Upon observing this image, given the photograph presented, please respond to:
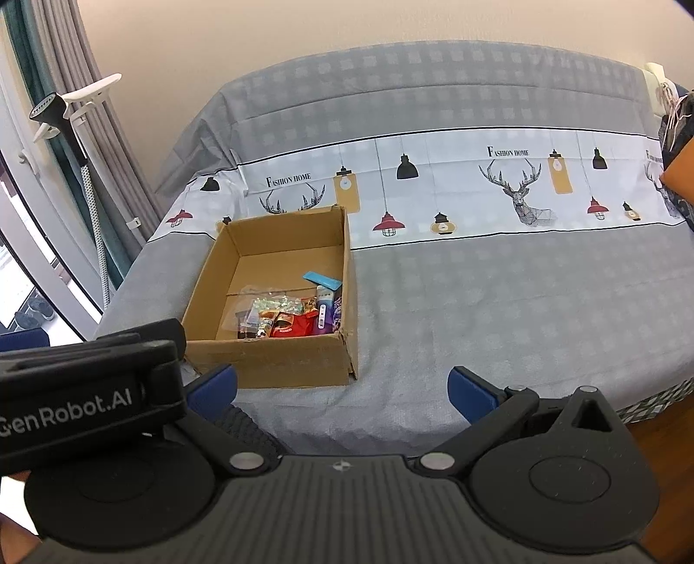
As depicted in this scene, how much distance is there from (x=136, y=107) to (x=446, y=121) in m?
1.069

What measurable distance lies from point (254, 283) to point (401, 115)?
57.8 centimetres

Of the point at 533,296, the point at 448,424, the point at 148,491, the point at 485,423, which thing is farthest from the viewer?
the point at 533,296

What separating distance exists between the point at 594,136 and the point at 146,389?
1145 millimetres

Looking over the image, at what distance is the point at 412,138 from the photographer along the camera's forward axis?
0.789m

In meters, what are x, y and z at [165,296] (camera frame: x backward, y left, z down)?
(-0.550, 0.338, 0.008)

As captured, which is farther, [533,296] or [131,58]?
[131,58]

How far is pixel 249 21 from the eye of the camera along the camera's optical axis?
700 mm

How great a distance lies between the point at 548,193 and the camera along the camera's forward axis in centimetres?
74.7

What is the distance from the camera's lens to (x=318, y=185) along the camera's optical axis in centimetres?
86.4

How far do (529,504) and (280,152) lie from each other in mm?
926

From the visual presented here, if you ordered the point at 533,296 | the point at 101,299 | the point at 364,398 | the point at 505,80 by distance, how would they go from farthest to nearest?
the point at 101,299 > the point at 505,80 > the point at 533,296 > the point at 364,398

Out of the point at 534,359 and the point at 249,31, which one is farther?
the point at 249,31

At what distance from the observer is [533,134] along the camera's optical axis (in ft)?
2.398

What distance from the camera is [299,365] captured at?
0.504 metres

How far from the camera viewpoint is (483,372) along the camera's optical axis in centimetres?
49.8

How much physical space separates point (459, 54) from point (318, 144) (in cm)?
48.0

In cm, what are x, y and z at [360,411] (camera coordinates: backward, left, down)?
(-49.9, -2.7, 19.2)

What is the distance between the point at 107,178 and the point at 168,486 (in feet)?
3.642

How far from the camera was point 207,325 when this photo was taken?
0.596 m

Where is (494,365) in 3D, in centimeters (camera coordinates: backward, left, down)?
(-50.3, -25.6, 12.5)

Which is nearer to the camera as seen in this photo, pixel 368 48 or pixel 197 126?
pixel 368 48

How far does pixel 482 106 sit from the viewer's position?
72.7 centimetres
